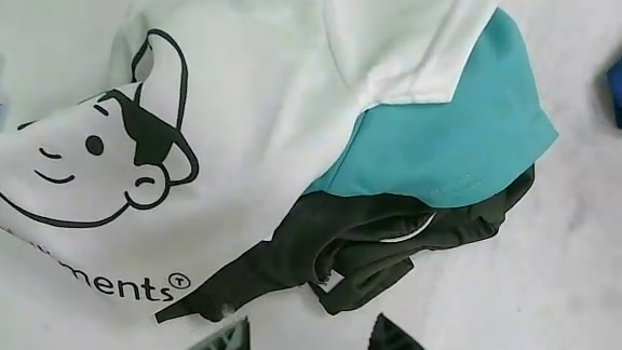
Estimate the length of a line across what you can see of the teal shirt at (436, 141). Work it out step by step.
Real span: about 5.7 cm
Edges: (407, 103), (481, 199)
Span in pixels = sqrt((481 - 407)^2 + (199 - 103)^2) = 121 px
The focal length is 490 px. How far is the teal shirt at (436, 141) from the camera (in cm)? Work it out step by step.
Distance from the camera = focal length * real span / span in pixels = 490 * 5.7 / 121 = 23.1 cm
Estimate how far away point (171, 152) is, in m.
0.228
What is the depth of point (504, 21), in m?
0.235
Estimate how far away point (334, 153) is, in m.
0.221
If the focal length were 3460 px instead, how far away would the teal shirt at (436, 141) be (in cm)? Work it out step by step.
Distance from the camera = focal length * real span / span in pixels = 3460 * 5.7 / 121 = 163.0 cm
